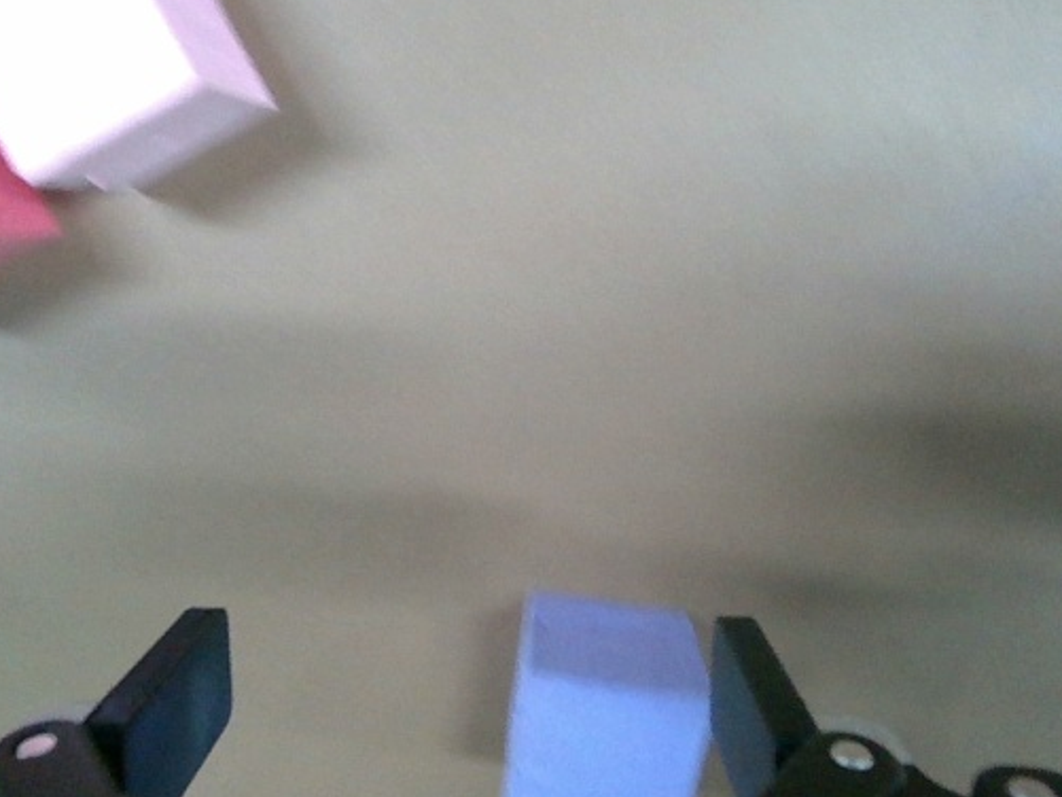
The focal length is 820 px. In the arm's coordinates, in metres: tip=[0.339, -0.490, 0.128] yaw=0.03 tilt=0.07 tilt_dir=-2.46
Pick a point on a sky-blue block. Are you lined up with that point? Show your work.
Sky-blue block: pixel (609, 725)
Going straight down, the gripper lands at: (517, 470)
Error right in the picture ≈ 0.031 m
Error up in the picture ≈ -0.063 m
Picture right, in the arm's axes = (cos(yaw), sin(yaw)) = (cos(0.03), sin(0.03)) = (1.000, 0.030)
Picture up, in the arm's axes = (-sin(yaw), cos(yaw)) = (-0.030, 1.000)
Move = error right × picture right + error up × picture up = 0.031 × (1.000, 0.030) + (-0.063) × (-0.030, 1.000) = (0.033, -0.062) m
Goal = tip + move = (0.339, -0.490) + (0.033, -0.062) = (0.372, -0.552) m
Length of the move = √(0.033² + (-0.062)²) = 0.070 m
Lined up (within 0.02 m)? 0.070 ≥ 0.02, so no
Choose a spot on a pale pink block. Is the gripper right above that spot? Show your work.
Pale pink block: pixel (85, 32)
Going straight down, the gripper lands at: (517, 470)
Error right in the picture ≈ -0.114 m
Error up in the picture ≈ 0.143 m
Picture right, in the arm's axes = (cos(yaw), sin(yaw)) = (cos(0.03), sin(0.03)) = (1.000, 0.030)
Picture up, in the arm's axes = (-sin(yaw), cos(yaw)) = (-0.030, 1.000)
Move = error right × picture right + error up × picture up = -0.114 × (1.000, 0.030) + 0.143 × (-0.030, 1.000) = (-0.118, 0.140) m
Goal = tip + move = (0.339, -0.490) + (-0.118, 0.140) = (0.221, -0.350) m
Length of the move = √((-0.118)² + 0.140²) = 0.183 m
Lined up (within 0.02 m)? 0.183 ≥ 0.02, so no
